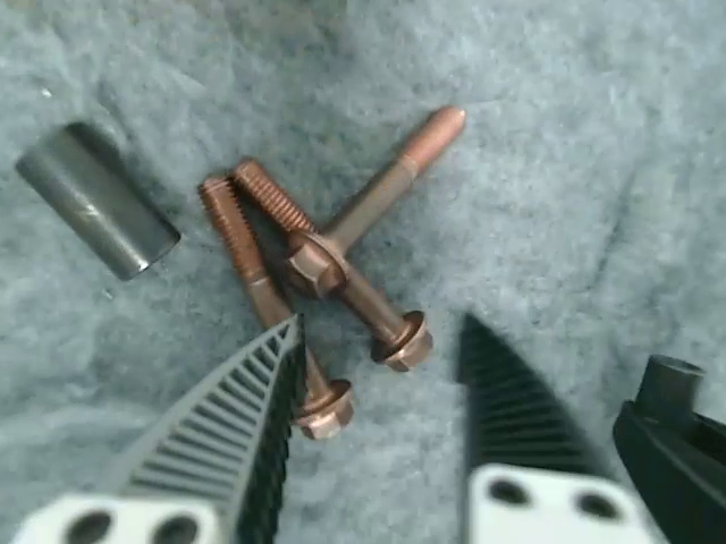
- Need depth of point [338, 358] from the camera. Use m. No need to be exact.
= 0.14
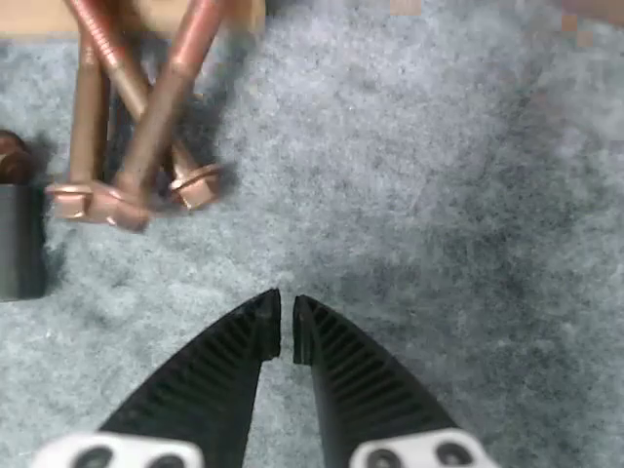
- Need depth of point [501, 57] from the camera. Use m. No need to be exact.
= 0.15
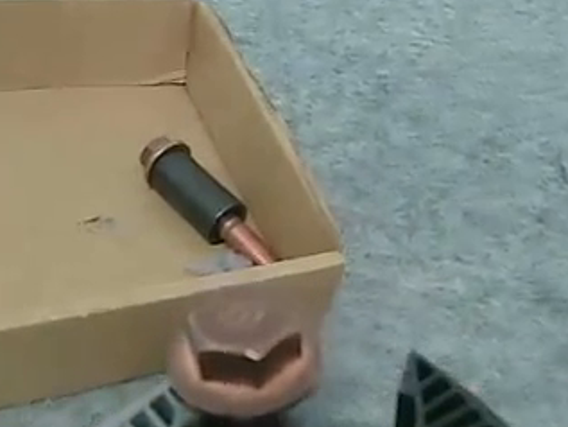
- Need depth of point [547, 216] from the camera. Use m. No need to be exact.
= 0.34
